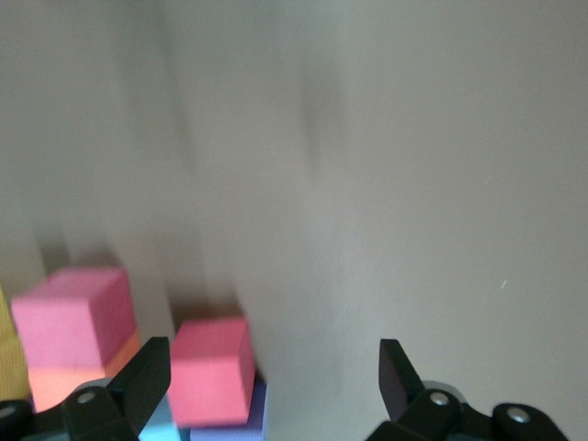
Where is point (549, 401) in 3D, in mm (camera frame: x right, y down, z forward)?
(251, 175, 351)

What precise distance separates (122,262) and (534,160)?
359 mm

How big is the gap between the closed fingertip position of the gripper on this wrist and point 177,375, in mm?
144

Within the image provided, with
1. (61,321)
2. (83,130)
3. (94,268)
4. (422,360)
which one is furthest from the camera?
(422,360)

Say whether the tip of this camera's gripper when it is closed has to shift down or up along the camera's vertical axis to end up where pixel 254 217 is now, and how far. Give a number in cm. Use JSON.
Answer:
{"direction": "up", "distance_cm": 6.8}

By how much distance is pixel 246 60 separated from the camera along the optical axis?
26.8cm

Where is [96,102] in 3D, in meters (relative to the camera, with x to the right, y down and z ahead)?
(-0.157, -0.096, 0.277)

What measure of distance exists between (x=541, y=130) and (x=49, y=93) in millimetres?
389

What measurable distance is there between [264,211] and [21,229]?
0.696 ft

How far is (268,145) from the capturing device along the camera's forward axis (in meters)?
0.285

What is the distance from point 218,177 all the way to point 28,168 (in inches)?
6.22

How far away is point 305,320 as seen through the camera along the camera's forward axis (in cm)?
32.8

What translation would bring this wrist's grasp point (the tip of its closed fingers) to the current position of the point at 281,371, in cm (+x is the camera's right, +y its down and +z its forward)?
(-0.5, 8.0, 17.9)

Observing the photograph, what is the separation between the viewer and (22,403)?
0.104 m

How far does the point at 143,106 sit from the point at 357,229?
0.199 metres

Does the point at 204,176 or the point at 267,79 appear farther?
the point at 204,176

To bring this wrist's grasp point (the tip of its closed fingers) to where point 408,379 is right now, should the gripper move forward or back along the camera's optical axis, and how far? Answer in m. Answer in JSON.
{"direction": "back", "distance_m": 0.047}

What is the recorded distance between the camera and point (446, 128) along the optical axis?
0.281 m

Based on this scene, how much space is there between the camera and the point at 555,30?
261 mm

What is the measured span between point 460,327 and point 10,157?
0.417 m

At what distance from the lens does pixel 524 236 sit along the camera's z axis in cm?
30.5

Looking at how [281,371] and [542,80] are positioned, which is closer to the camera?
[542,80]

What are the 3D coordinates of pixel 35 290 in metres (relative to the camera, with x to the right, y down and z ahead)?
(-0.203, 0.051, 0.274)

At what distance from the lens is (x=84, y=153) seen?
28.8 cm

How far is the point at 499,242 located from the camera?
0.306 metres

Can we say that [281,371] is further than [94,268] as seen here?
Yes

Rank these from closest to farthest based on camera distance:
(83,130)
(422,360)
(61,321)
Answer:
(61,321) → (83,130) → (422,360)
